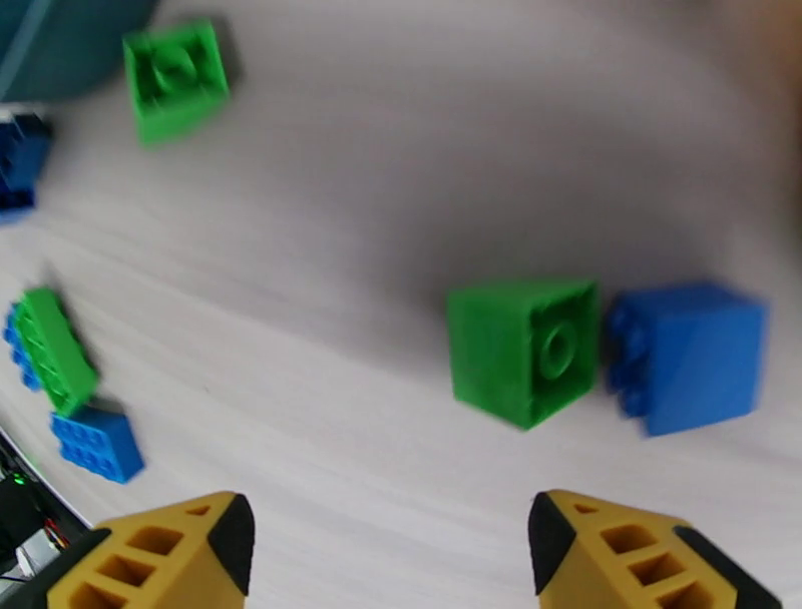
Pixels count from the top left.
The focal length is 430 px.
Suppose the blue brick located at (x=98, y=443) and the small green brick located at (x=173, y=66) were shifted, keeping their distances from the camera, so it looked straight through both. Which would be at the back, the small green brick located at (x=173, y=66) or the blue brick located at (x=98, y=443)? the blue brick
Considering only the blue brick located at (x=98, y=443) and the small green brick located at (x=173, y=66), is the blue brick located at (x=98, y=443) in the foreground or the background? the background
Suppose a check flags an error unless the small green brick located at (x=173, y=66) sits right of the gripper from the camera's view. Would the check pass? no
